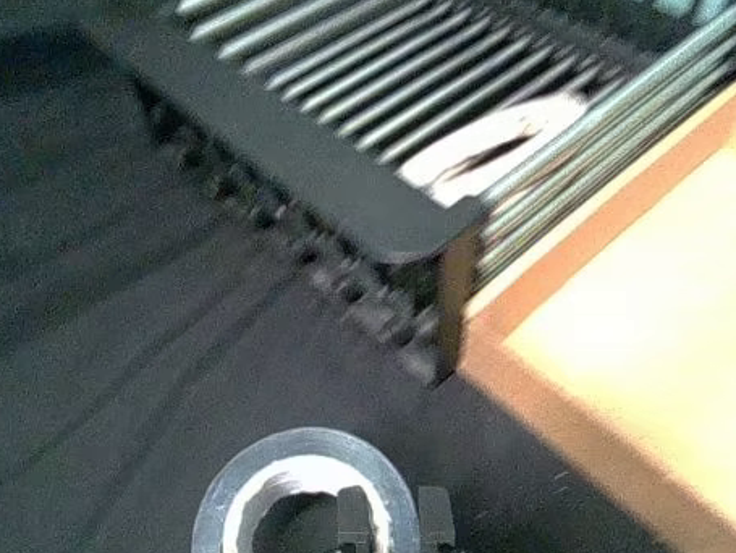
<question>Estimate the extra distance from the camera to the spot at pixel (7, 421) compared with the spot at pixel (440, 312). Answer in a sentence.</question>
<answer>The depth offset of the spot at pixel (7, 421) relative to the spot at pixel (440, 312) is 42 millimetres.</answer>
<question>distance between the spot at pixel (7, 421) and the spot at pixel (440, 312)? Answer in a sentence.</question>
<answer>The real-world distance between the spot at pixel (7, 421) and the spot at pixel (440, 312) is approximately 184 millimetres.</answer>
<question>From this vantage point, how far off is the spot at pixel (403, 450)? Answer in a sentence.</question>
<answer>The camera is separated from the spot at pixel (403, 450) by 235 millimetres.</answer>
